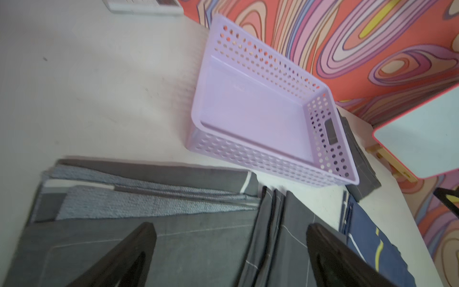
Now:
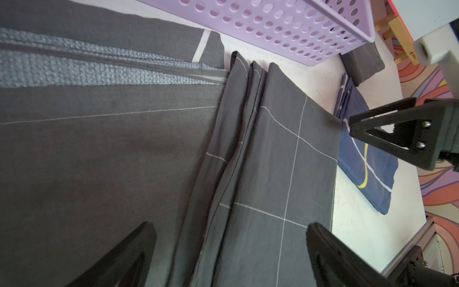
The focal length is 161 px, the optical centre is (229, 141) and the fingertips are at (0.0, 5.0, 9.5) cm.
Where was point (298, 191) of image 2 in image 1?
out of view
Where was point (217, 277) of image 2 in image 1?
out of view
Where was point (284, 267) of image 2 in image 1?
out of view
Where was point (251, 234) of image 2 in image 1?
out of view
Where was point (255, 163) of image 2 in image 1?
[278, 272]
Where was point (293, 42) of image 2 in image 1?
[302, 178]
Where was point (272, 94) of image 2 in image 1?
[289, 215]
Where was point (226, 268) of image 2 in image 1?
out of view
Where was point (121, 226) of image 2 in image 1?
out of view
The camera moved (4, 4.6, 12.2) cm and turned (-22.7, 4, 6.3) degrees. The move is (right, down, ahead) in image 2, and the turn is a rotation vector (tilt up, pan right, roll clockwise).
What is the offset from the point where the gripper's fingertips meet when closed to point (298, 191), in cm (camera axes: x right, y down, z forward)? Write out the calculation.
Match in image 1: out of view, so can't triangulate
Depth ≈ 20.1 cm
Right of the camera ≈ 8.6 cm
Down from the camera ≈ 5.9 cm
Offset = (right, down, depth) − fingertips = (8.6, 5.9, 20.1) − (0.0, 5.0, 9.5) = (8.6, 0.9, 10.6) cm
Between the fingers? no
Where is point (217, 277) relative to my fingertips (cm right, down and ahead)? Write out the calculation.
Match in image 1: out of view, so can't triangulate
Depth ≈ 14.3 cm
Right of the camera ≈ -1.1 cm
Down from the camera ≈ 11.3 cm
Offset = (right, down, depth) − fingertips = (-1.1, 11.3, 14.3) − (0.0, 5.0, 9.5) = (-1.1, 6.3, 4.8) cm
Between the fingers? no
